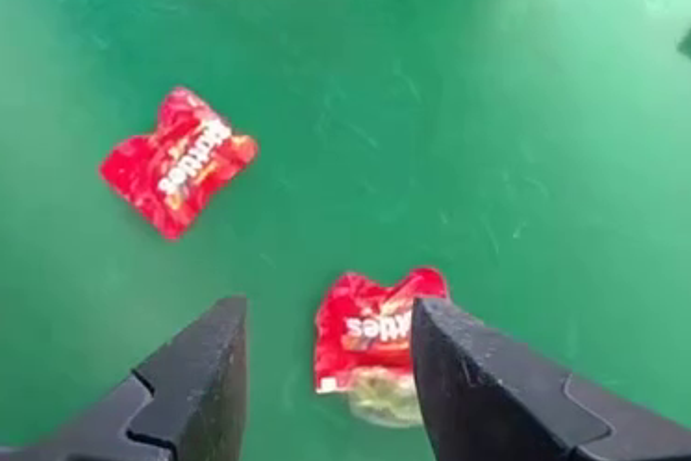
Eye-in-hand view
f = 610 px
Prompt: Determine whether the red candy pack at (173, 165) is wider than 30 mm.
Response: yep

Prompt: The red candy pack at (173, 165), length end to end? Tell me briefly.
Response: Taking its longest dimension, the red candy pack at (173, 165) measures about 77 mm.

